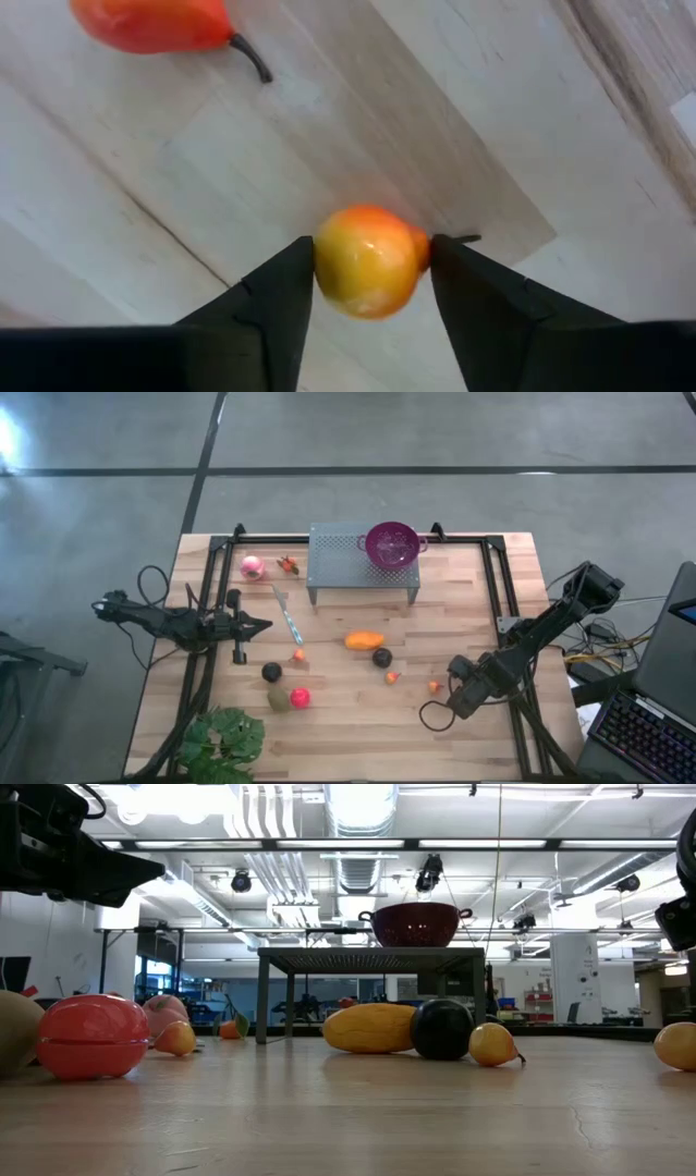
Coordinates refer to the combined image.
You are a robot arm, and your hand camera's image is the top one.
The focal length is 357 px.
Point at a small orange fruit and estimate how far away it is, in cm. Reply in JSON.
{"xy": [368, 261], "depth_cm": 9.2}
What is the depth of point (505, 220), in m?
0.11
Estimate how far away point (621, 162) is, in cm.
10.1
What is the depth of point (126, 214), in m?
0.12
